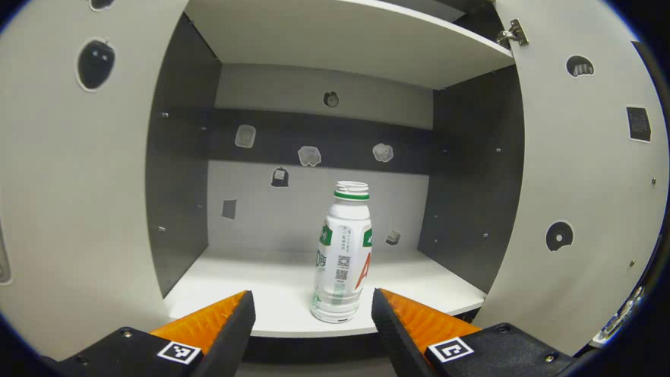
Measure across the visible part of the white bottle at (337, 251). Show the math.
Real size: about 6.2 cm
Opposite edges: (317, 249), (371, 256)
Size in the image = sqrt((371 - 317)^2 + (256 - 249)^2) = 54 px
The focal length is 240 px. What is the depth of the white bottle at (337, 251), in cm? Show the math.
Depth = focal length * real size / size in the image = 240 * 6.2 / 54 = 27.6 cm
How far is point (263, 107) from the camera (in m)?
0.49
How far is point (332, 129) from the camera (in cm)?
51.4
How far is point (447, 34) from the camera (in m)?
0.26
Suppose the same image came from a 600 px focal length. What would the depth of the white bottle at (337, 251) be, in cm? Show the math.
Depth = focal length * real size / size in the image = 600 * 6.2 / 54 = 68.9 cm
